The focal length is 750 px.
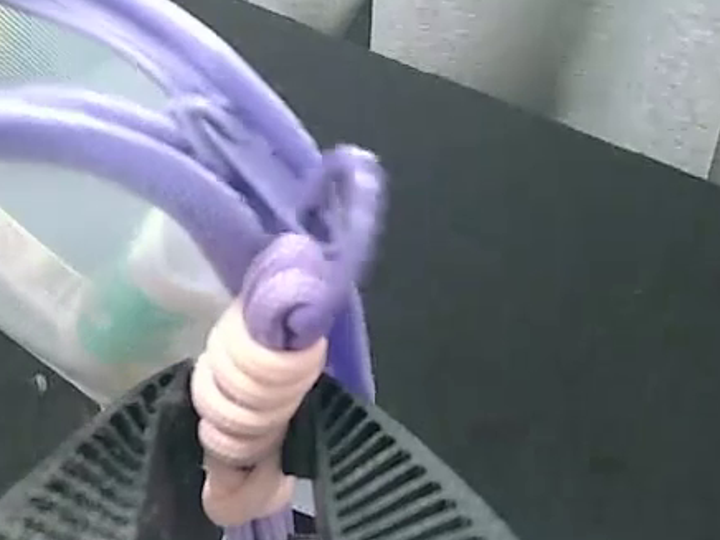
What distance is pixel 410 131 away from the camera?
0.413 m

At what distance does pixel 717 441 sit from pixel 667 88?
0.910ft

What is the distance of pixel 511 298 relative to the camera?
33.8cm

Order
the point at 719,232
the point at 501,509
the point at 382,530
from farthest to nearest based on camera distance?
1. the point at 719,232
2. the point at 501,509
3. the point at 382,530

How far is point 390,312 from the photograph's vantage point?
328 millimetres

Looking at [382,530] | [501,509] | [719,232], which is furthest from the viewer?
[719,232]

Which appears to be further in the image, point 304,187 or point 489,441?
point 489,441

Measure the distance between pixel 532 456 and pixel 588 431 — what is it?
0.025 metres

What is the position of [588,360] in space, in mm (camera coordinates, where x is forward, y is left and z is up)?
(318, -93, -37)

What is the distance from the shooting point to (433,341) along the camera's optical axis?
320mm

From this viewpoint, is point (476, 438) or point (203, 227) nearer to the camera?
point (203, 227)

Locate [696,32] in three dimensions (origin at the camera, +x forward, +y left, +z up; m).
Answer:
(0.478, -0.204, 0.145)

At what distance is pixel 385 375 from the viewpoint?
30.7cm

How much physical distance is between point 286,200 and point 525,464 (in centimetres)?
20.7

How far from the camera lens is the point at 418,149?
0.403m

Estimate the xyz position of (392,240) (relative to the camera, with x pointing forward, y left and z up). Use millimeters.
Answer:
(357, -15, 14)

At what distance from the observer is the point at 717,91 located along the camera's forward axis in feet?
1.611

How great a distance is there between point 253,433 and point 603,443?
0.696 feet

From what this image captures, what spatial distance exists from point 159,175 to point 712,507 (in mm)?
251

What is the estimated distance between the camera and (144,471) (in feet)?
0.328

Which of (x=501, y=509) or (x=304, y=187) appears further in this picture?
(x=501, y=509)

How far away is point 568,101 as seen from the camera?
53.7 cm

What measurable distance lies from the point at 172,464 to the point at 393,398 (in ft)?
0.640
